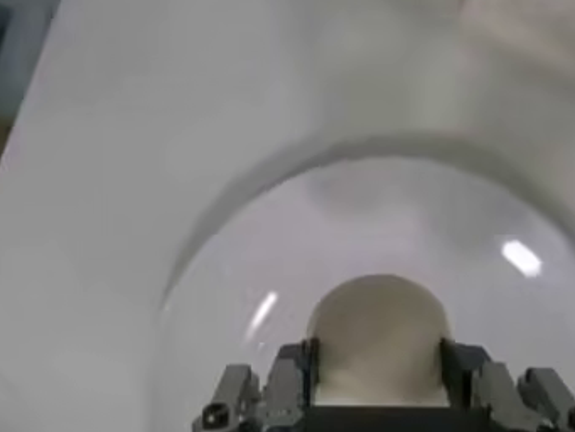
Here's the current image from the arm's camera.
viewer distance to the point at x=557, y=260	0.360 meters
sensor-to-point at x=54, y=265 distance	0.373 meters
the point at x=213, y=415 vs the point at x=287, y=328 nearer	the point at x=213, y=415
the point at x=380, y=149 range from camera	0.370 meters
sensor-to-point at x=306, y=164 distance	0.372 meters
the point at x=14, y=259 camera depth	0.373 meters
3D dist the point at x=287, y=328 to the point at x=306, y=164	0.109 meters
